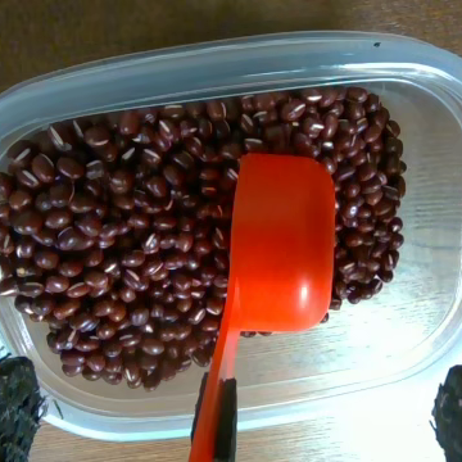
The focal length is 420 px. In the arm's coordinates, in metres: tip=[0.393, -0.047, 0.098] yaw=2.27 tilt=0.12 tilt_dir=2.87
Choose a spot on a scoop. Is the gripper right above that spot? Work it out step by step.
Scoop: pixel (280, 280)
Going straight down, the gripper lands at: (233, 310)
Error right in the picture ≈ 0.013 m
Error up in the picture ≈ 0.010 m
Picture right, in the arm's axes = (cos(yaw), sin(yaw)) = (cos(2.27), sin(2.27)) = (-0.644, 0.765)
Picture up, in the arm's axes = (-sin(yaw), cos(yaw)) = (-0.765, -0.644)
Move = error right * picture right + error up * picture up = 0.013 * (-0.644, 0.765) + 0.010 * (-0.765, -0.644) = (-0.016, 0.004) m
Target = tip + move = (0.393, -0.047) + (-0.016, 0.004) = (0.377, -0.043) m
Length of the move = sqrt((-0.016)^2 + 0.004^2) = 0.016 m
Lined up (within 0.02 m)? 0.016 < 0.02, so yes
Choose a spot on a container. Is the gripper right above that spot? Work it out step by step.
Container: pixel (380, 354)
Going straight down, the gripper lands at: (233, 310)
Error right in the picture ≈ 0.086 m
Error up in the picture ≈ -0.081 m
Picture right, in the arm's axes = (cos(yaw), sin(yaw)) = (cos(2.27), sin(2.27)) = (-0.644, 0.765)
Picture up, in the arm's axes = (-sin(yaw), cos(yaw)) = (-0.765, -0.644)
Move = error right * picture right + error up * picture up = 0.086 * (-0.644, 0.765) + (-0.081) * (-0.765, -0.644) = (0.007, 0.118) m
Target = tip + move = (0.393, -0.047) + (0.007, 0.118) = (0.400, 0.071) m
Length of the move = sqrt(0.007^2 + 0.118^2) = 0.118 m
Lined up (within 0.02 m)? 0.118 >= 0.02, so no
